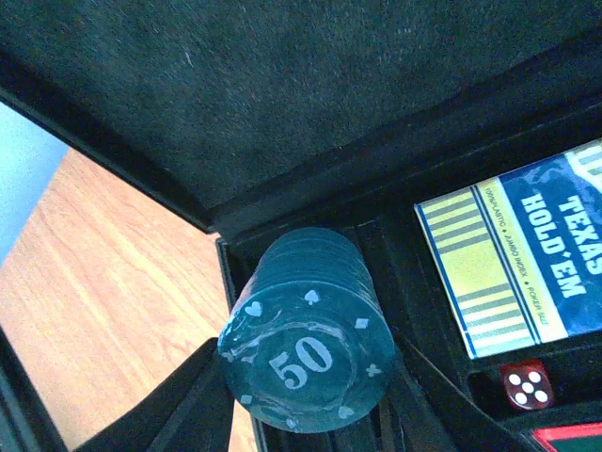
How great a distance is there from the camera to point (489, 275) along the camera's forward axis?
0.466 feet

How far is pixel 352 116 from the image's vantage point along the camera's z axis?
0.151 meters

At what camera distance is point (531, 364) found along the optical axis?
0.463 feet

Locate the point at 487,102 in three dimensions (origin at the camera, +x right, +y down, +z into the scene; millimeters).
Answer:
(72, -48, 141)

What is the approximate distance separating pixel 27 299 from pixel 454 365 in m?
0.341

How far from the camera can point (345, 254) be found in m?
0.107

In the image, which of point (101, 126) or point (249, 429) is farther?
point (249, 429)

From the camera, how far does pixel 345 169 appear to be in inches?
6.37

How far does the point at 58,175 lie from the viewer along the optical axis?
32.3 cm

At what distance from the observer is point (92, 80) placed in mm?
124

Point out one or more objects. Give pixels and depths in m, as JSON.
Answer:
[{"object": "red die", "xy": [526, 383], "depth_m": 0.139}, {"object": "card deck", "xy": [513, 269], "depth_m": 0.139}]

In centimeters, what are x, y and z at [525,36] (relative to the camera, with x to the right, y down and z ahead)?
(7.9, -6.7, 12.9)

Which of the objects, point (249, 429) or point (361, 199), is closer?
point (361, 199)

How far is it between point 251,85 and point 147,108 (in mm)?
40

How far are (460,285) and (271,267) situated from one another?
9.0 cm

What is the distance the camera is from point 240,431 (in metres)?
0.080

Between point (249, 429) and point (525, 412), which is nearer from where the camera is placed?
point (525, 412)
